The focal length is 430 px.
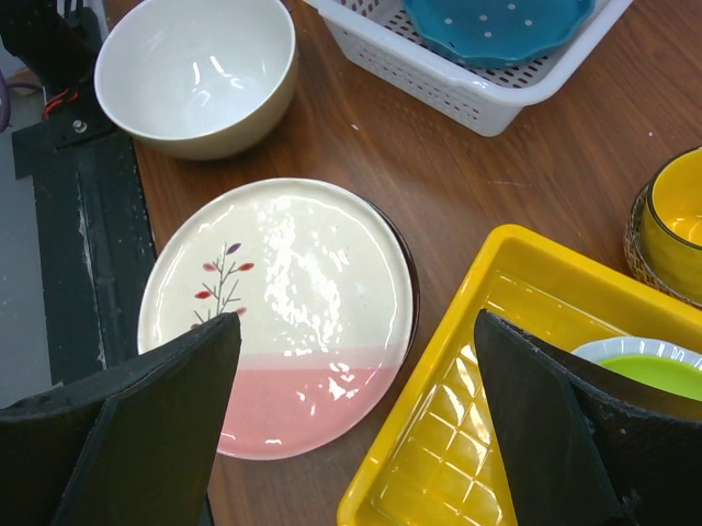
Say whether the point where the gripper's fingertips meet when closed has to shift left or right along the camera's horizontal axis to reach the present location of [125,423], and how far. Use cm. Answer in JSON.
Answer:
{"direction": "left", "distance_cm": 4.1}

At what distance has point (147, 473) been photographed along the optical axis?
0.277 ft

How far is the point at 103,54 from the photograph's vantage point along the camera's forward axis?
38.6 cm

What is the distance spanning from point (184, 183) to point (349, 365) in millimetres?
272

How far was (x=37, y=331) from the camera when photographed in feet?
1.29

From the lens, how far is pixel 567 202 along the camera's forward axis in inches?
15.34

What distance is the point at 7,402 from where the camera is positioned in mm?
374

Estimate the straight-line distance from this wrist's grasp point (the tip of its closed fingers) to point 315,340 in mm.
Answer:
162

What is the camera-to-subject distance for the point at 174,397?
0.317ft

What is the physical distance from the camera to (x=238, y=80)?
17.11 inches

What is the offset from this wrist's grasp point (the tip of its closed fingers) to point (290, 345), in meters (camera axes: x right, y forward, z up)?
(-0.048, 0.158, -0.036)

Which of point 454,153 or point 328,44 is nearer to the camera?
point 454,153

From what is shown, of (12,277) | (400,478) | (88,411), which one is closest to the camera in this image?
(88,411)

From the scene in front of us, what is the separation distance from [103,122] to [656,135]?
0.56m

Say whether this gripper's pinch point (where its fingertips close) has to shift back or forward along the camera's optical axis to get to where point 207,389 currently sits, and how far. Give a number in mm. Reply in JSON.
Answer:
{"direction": "back", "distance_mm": 33}

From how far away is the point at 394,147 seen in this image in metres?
0.43

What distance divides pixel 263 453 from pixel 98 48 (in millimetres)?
504

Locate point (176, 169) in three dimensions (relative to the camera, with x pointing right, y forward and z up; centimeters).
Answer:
(-19.1, 44.6, 10.4)

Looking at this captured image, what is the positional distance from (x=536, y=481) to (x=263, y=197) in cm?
29.7

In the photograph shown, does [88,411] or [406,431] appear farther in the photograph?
[406,431]

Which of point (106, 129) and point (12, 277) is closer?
point (12, 277)

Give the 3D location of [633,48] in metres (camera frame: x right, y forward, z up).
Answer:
(0.281, 0.438, 0.227)

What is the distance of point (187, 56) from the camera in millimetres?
431

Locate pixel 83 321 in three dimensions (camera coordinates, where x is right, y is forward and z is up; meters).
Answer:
(-0.254, 0.393, -0.048)

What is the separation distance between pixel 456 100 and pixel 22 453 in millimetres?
391

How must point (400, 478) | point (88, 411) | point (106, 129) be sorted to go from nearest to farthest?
1. point (88, 411)
2. point (400, 478)
3. point (106, 129)

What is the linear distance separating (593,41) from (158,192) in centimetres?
40.9
